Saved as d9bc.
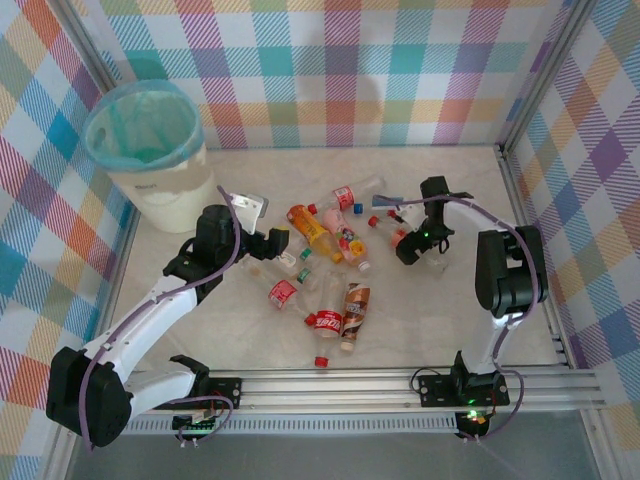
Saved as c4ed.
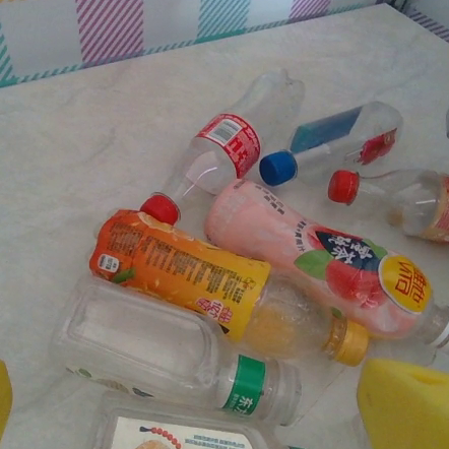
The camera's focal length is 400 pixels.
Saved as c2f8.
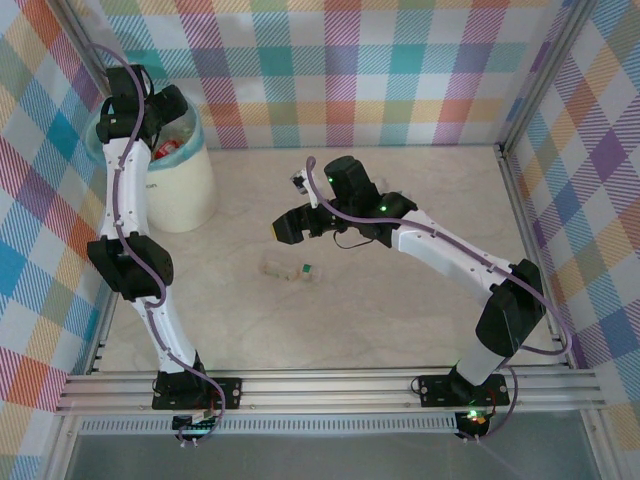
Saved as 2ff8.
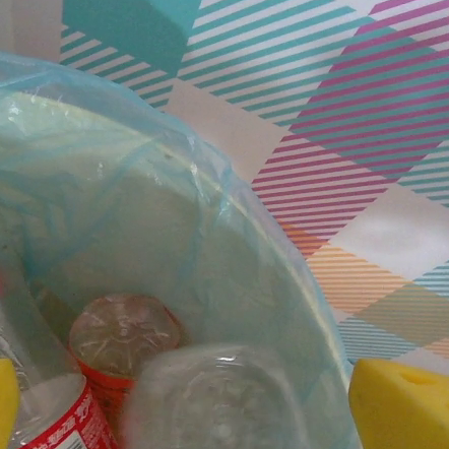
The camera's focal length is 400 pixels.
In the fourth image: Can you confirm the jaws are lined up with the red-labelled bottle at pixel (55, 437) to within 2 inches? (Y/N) N
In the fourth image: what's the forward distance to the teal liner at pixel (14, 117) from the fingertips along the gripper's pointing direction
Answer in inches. About 4.3 inches, forward only.
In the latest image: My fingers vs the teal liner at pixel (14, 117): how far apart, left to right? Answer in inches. Maybe 2.9 inches to the left.
